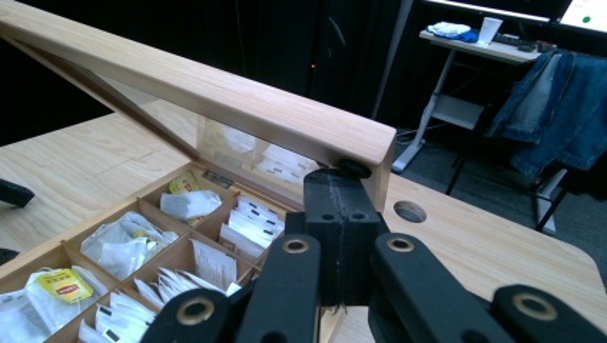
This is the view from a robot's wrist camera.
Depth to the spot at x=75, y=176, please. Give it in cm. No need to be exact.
42 cm
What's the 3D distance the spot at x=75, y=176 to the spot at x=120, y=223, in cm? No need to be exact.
21 cm
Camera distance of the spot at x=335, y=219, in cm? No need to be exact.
8 cm
